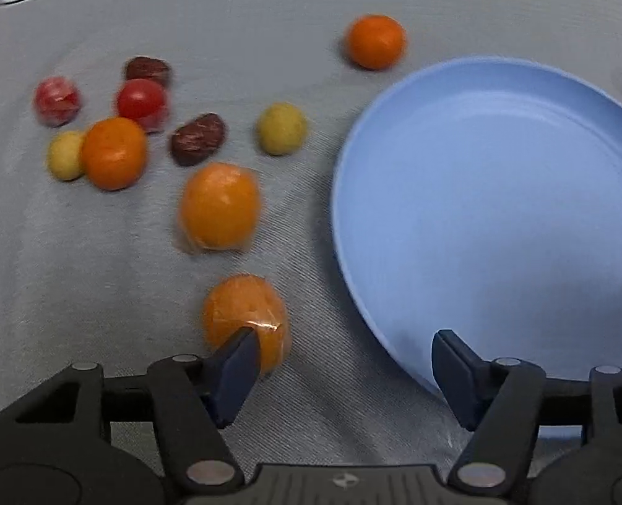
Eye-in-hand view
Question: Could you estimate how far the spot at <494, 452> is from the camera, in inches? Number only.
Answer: 2.6

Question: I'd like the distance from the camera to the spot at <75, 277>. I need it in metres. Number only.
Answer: 0.210

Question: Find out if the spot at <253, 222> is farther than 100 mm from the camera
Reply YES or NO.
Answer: YES

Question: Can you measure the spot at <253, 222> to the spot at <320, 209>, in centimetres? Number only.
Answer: 3.5

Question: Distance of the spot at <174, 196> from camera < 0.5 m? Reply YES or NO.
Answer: YES

